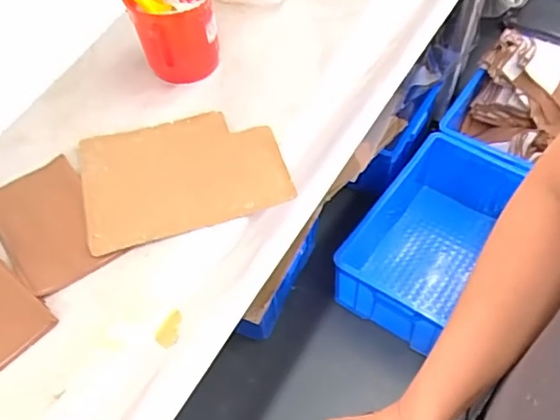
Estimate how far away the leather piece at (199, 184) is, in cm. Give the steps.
Opposite edges: (83, 201), (278, 146)
Real span ≈ 25.3 cm
Apparent span = sqrt((278 - 83)^2 + (201 - 146)^2) = 203 px
Focal length ≈ 540 px
Depth = focal length * real span / apparent span = 540 * 25.3 / 203 = 67.3 cm
